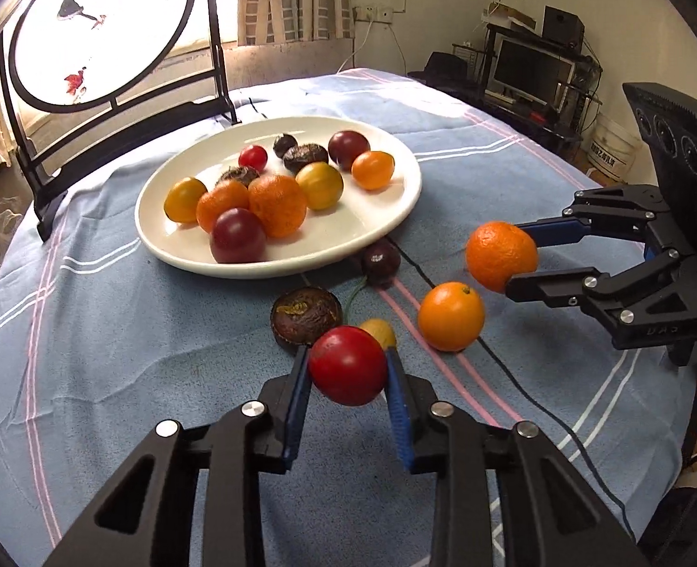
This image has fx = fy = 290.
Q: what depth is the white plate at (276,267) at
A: 6 inches
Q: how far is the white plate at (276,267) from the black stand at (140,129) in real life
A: 15 inches
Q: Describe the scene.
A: Two black grippers work over a cloth-covered table with a plate of assorted small fruits and more pieces lying beside it. A round decorative panel in a dark frame stands at the left. A screen and a speaker sit on a stand in the background.
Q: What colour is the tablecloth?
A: Blue with pink and white stripes
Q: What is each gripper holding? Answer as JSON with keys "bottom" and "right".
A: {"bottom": "round red fruit, like a tomato", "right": "orange citrus fruit"}
